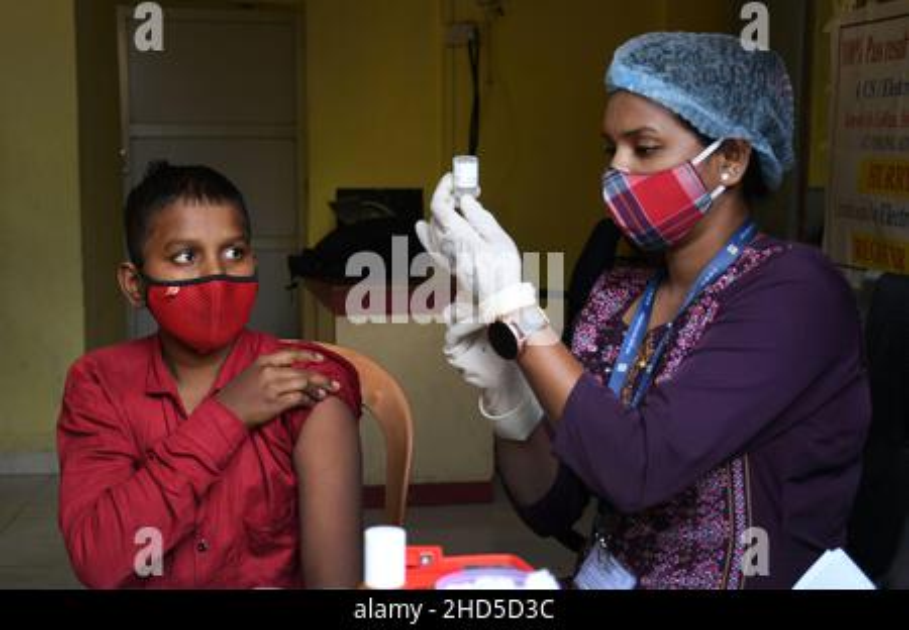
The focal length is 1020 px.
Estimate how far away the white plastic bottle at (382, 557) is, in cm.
83.9
